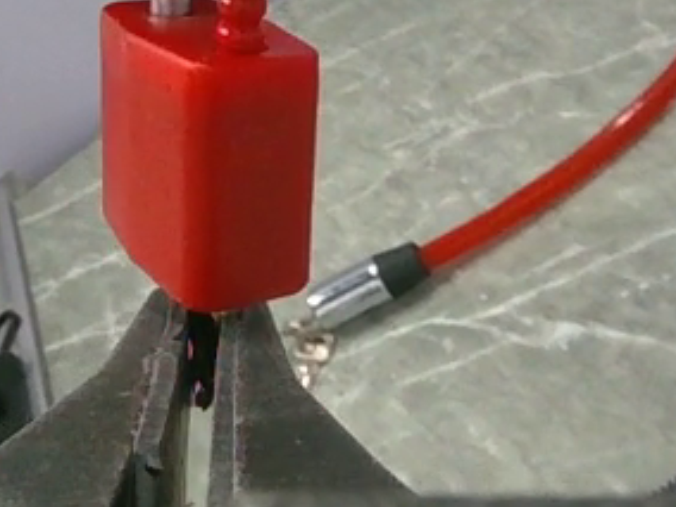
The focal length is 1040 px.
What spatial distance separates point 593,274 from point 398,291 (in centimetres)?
9.5

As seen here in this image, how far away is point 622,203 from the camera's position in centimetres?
50.2

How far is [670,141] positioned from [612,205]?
43mm

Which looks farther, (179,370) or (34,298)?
(34,298)

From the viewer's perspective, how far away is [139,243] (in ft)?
0.458

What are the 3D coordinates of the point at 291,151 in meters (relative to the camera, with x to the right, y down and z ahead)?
(-0.006, -0.013, 0.127)

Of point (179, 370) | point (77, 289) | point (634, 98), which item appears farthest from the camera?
point (77, 289)

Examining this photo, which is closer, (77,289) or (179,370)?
(179,370)

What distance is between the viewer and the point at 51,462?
0.275 feet

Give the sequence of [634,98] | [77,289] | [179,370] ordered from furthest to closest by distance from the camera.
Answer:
[77,289] > [634,98] > [179,370]

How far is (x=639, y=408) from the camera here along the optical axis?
439mm

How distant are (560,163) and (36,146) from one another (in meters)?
0.436

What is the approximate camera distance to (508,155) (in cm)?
55.6

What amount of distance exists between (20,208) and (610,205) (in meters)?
0.460

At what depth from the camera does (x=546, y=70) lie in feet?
1.895

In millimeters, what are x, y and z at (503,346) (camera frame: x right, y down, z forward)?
(75, 42, 488)

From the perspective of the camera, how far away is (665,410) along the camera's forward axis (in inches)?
17.03

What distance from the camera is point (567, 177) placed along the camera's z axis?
1.698ft

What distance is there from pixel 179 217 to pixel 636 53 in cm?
47.2

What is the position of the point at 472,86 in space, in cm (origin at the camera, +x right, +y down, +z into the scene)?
(7.6, -9.7, 59.8)

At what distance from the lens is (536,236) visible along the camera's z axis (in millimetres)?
514

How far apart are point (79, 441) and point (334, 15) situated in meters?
0.651
